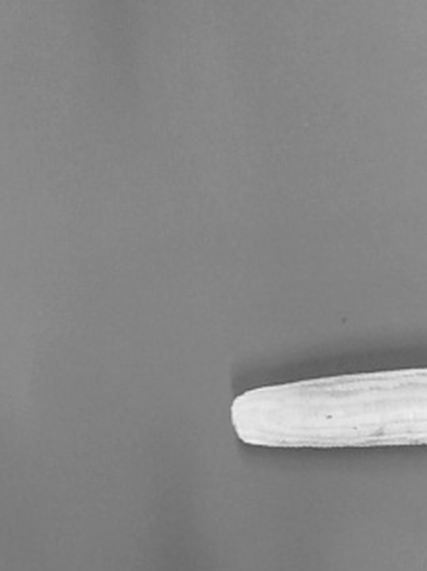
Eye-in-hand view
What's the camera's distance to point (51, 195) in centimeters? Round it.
Estimated at 61 cm.
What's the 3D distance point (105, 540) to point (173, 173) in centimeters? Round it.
29 cm or so.
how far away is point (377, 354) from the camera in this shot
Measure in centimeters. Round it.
The camera is 53 cm from point (377, 354).
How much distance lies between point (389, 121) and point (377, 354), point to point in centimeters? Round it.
Straight line: 16 cm.
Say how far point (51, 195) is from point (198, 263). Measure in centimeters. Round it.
Roughly 14 cm.
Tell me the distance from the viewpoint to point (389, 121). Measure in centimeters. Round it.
Somewhere near 54 cm.
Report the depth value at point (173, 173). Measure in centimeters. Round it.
The depth is 58 cm.
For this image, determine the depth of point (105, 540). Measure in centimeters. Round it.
Its depth is about 58 cm.
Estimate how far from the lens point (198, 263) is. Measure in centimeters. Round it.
Estimated at 57 cm.
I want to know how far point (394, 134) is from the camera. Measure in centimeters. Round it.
About 53 cm from the camera.
